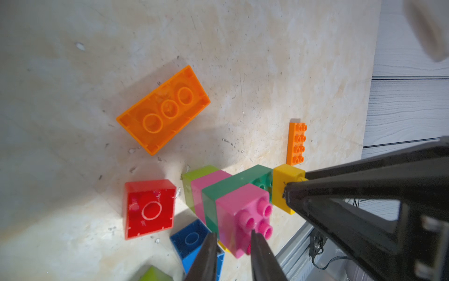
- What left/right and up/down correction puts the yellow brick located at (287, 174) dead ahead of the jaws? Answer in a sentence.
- 42 mm to the right and 21 mm up should do it.
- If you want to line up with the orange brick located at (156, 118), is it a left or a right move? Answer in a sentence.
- I'm going with left.
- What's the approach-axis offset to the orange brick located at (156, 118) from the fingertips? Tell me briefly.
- 47 mm more.
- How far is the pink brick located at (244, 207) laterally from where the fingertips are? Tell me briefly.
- 8 mm to the right, roughly.
